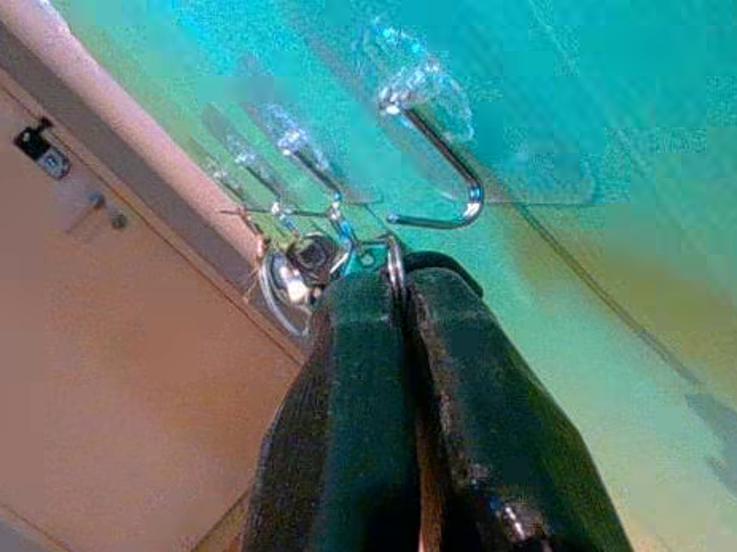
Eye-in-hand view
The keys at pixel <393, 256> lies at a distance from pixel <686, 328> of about 5 centimeters.
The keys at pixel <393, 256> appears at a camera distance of 11 centimeters.
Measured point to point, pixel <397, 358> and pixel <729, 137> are 4 centimeters apart.
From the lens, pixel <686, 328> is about 10 centimeters away.
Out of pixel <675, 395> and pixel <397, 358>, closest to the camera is pixel <397, 358>.
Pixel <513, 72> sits 8 centimeters from the camera.
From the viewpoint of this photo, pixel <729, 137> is 6 centimeters away.
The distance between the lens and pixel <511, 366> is 7 centimeters.
